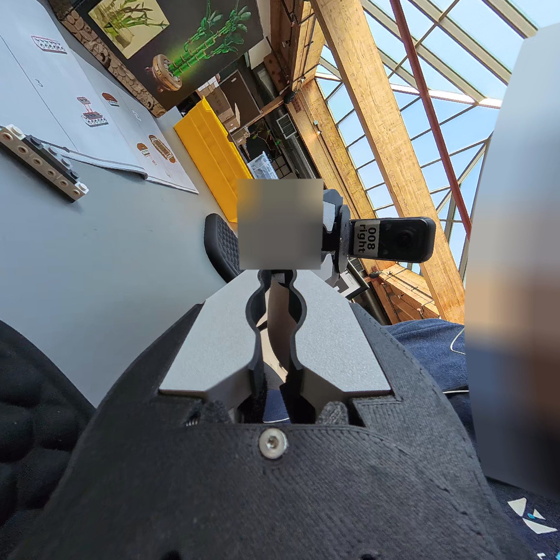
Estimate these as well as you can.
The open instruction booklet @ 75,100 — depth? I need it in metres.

0.231 metres

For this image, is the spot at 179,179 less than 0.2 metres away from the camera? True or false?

false

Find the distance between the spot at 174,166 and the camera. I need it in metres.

0.433 metres

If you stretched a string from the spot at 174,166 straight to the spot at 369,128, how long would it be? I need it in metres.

4.690 metres

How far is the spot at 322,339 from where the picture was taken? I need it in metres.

0.079 metres

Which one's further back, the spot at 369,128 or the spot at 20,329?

the spot at 369,128

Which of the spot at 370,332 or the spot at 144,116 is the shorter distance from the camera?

the spot at 370,332

